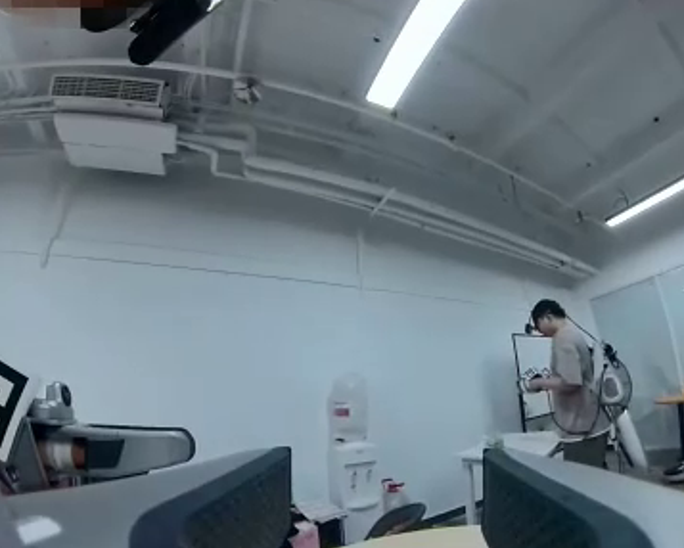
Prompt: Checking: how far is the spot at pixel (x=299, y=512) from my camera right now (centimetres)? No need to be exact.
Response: 136 centimetres

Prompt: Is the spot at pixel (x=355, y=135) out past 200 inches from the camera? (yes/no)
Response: no

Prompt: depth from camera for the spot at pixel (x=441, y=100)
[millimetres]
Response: 2564 millimetres

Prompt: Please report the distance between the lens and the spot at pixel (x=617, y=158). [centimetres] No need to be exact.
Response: 258 centimetres

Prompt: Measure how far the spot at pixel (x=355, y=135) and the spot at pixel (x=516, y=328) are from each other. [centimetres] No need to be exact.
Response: 283 centimetres

